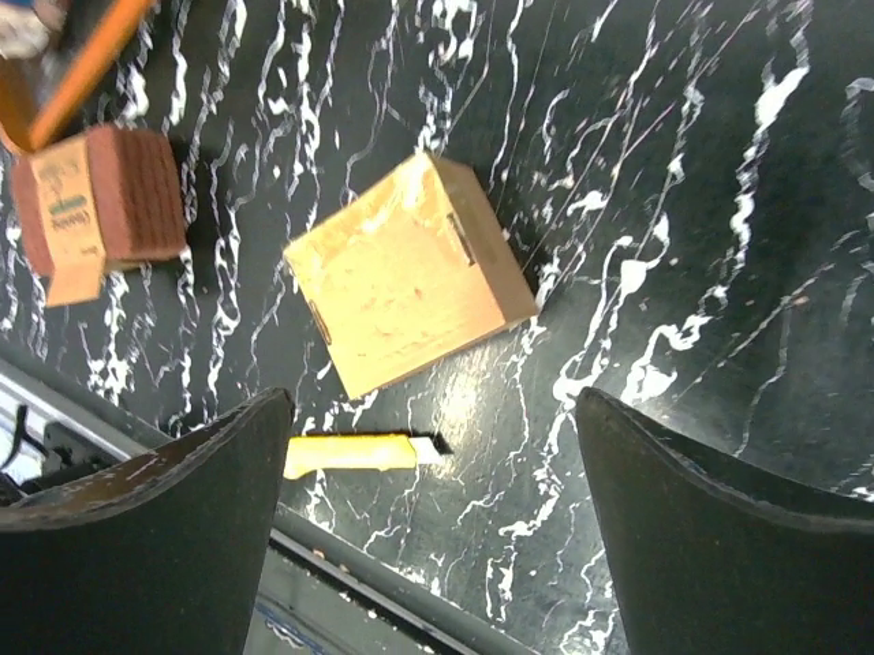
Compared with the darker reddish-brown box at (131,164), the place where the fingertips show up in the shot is lower.
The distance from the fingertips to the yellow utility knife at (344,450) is 10.2 inches.
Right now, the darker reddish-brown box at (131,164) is 15.1 inches from the gripper tips.
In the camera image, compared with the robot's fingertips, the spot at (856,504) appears lower.
